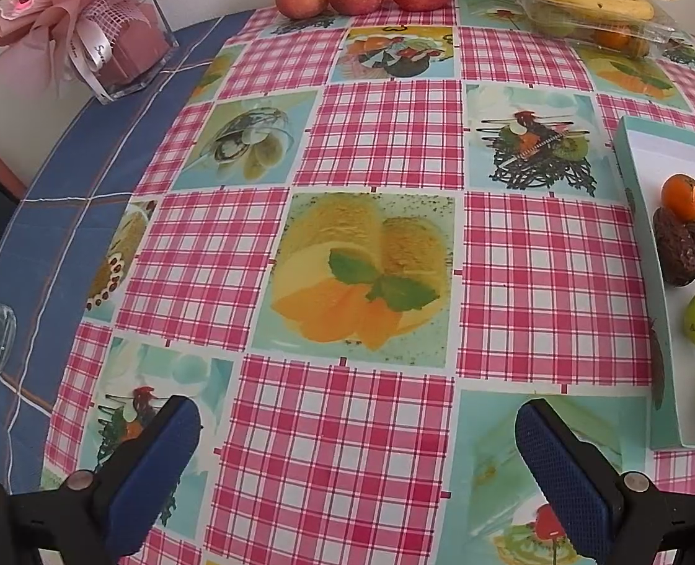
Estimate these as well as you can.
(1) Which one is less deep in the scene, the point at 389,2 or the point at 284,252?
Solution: The point at 284,252.
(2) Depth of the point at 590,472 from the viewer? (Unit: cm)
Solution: Approximately 6 centimeters.
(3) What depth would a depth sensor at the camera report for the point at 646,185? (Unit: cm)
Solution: Approximately 21 centimeters.
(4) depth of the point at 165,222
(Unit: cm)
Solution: Approximately 29 centimeters.
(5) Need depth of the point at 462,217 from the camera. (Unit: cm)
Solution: Approximately 23 centimeters.
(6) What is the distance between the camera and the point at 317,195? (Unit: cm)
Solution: Approximately 26 centimeters.
